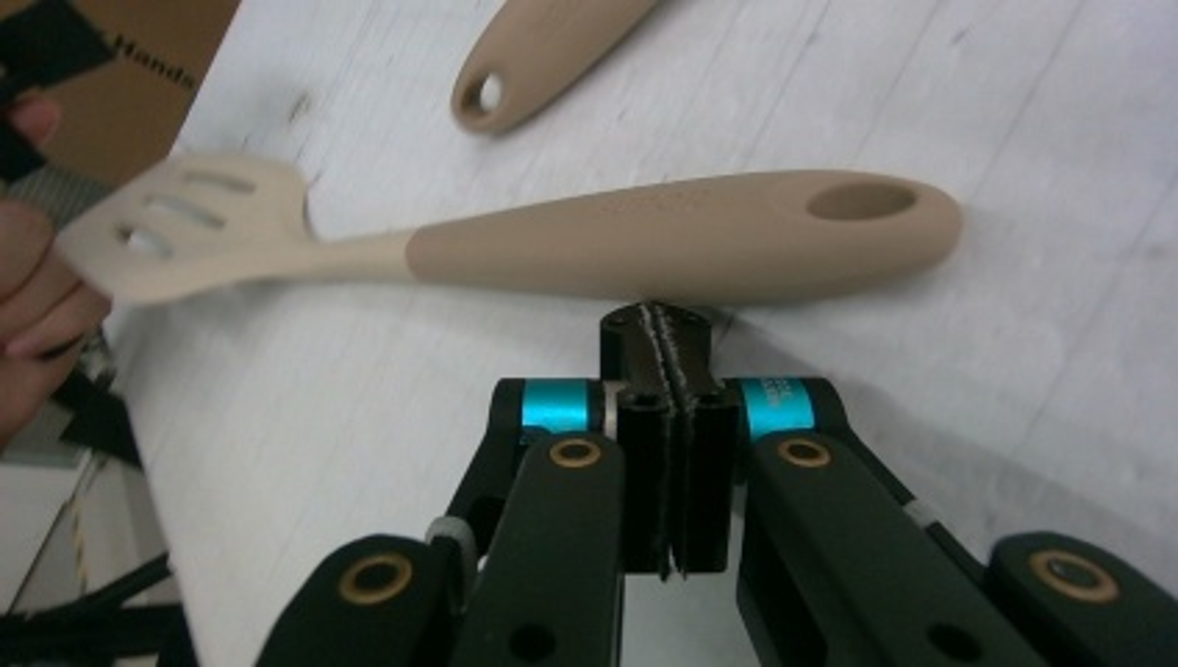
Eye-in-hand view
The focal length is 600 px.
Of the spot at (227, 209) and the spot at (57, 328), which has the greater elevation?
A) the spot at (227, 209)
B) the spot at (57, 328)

B)

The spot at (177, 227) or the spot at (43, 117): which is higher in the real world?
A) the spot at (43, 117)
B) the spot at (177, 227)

A)

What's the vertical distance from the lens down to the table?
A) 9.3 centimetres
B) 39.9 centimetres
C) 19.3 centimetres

A)

